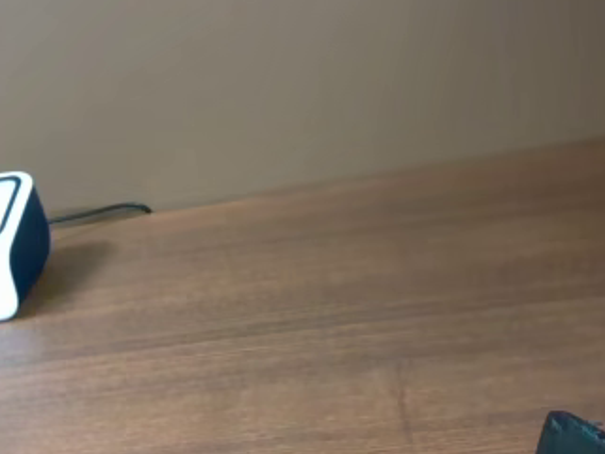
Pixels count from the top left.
Operator: I'd like the distance from the camera to pixel (x=117, y=68). Use m.
Robot: About 0.564 meters
Operator: Range to pixel (x=541, y=364), in m?
Robot: About 0.364 meters
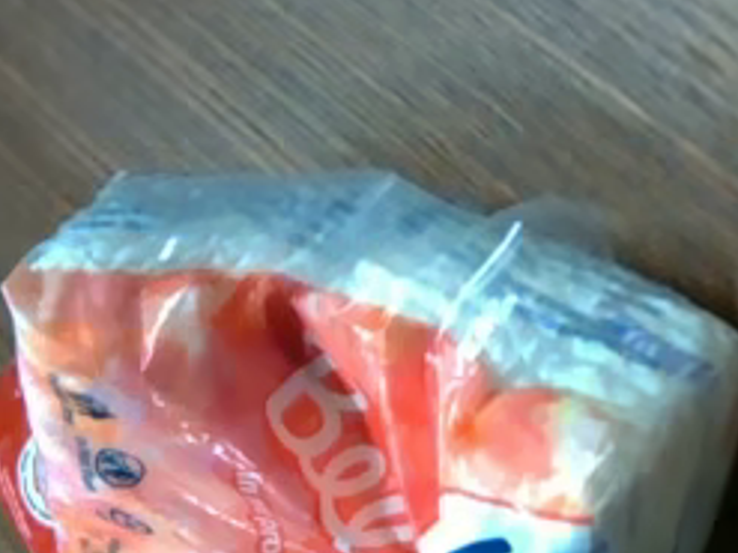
Operator: I'd like the distance from the camera to pixel (x=189, y=103). Use m.
Robot: About 0.136 meters
Operator: Range to pixel (x=258, y=539), in m?
Robot: About 0.104 meters
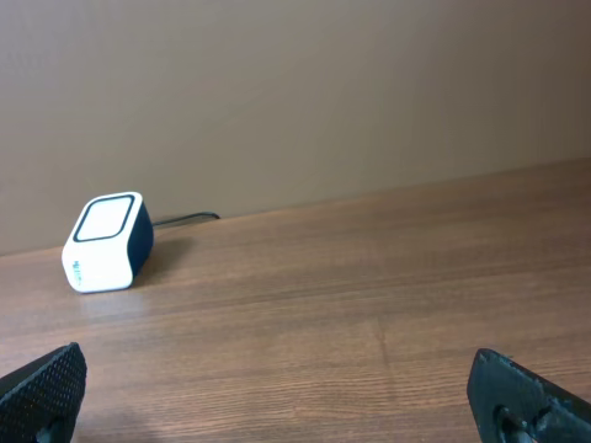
Operator: I'd like the distance from the camera to pixel (x=387, y=163). Use m.
Robot: About 0.612 meters
Operator: Range to pixel (x=79, y=112), in m?
Robot: About 0.561 meters
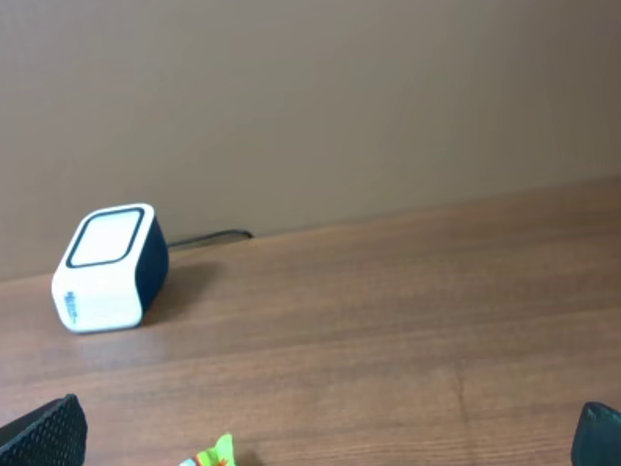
Operator: I'd like the distance from the camera to pixel (x=364, y=40). Use m.
Robot: About 0.542 meters
Operator: Range to pixel (x=184, y=253), in m?
Robot: About 0.651 meters
